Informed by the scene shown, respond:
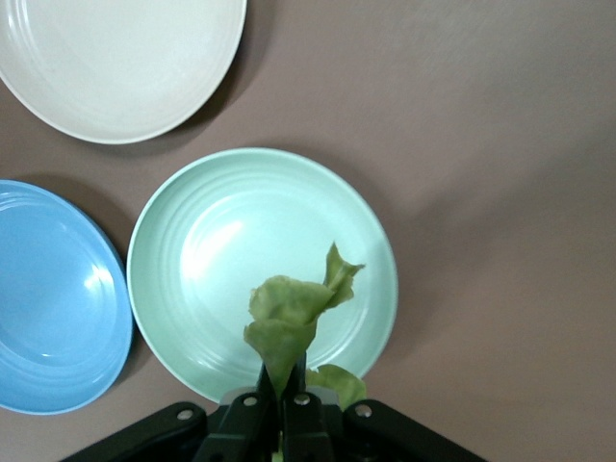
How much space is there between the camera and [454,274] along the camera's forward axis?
0.268 meters

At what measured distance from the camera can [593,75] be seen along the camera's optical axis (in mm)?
230

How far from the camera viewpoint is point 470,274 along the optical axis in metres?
0.266

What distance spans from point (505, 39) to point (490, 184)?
0.299 ft

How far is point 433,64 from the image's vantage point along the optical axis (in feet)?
0.798

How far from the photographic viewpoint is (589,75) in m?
0.231

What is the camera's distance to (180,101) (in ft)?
0.842

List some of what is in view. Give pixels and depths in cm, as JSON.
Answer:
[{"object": "lettuce", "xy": [295, 318], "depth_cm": 13.8}, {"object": "mint plate", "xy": [221, 241], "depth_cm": 28.0}]

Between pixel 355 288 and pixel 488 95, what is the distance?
0.157 m

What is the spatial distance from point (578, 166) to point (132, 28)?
318 mm

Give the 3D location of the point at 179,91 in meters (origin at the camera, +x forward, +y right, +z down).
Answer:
(0.258, -0.091, -0.098)

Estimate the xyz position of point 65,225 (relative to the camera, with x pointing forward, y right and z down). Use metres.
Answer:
(0.294, -0.194, -0.005)

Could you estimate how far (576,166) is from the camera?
0.793ft

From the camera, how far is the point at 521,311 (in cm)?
26.6

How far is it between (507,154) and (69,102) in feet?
1.021

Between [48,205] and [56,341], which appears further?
[56,341]

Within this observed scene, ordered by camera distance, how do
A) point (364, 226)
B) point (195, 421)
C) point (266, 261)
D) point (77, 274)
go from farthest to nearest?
point (77, 274) → point (266, 261) → point (364, 226) → point (195, 421)

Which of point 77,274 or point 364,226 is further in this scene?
point 77,274
